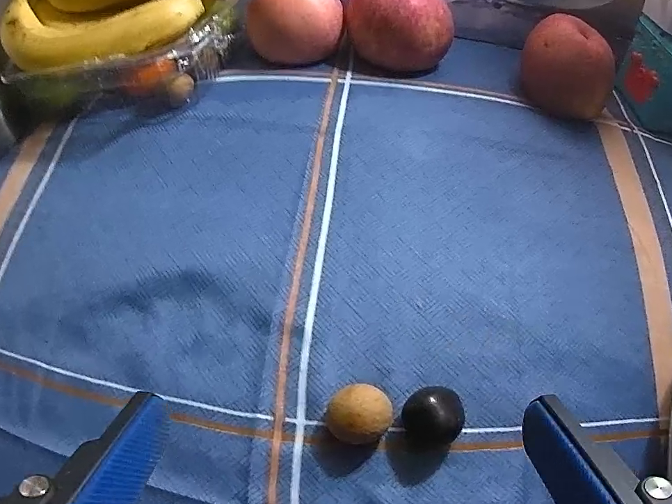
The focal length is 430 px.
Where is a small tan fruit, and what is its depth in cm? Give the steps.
Position in the image: (360, 412)
Endpoints: (328, 403), (390, 424)
Size in pixels = √((390 - 328)² + (424 - 403)²) = 65 px
Real size ≈ 2.6 cm
Depth = focal length · real size / size in pixels = 430 · 2.6 / 65 = 17.2 cm
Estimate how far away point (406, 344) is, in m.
0.195
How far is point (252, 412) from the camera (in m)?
0.178
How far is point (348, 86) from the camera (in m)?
0.276
